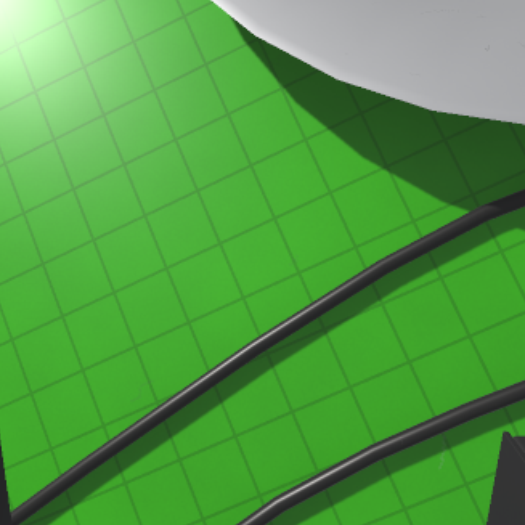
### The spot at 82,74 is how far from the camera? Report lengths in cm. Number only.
17.7

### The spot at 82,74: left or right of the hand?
left

